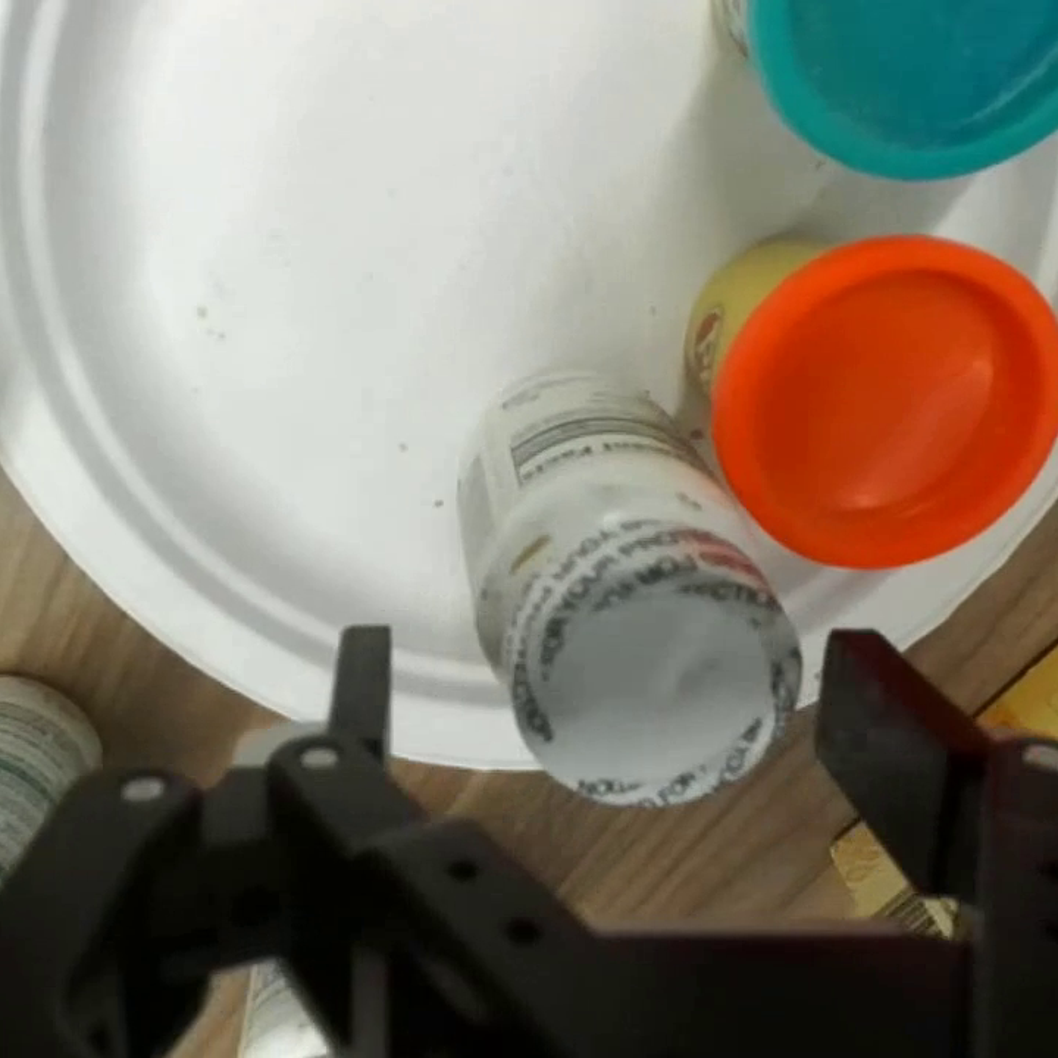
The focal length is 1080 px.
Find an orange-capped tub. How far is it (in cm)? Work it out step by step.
Location: (886, 404)
Edge pixels: (872, 238), (883, 568)
Size in the image = √((883 − 872)² + (568 − 238)²) = 330 px
Real size ≈ 5.0 cm
Depth = focal length × real size / size in the image = 1080 × 5.0 / 330 = 16.4 cm
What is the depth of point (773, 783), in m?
0.258
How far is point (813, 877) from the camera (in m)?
0.270
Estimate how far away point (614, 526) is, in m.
0.150
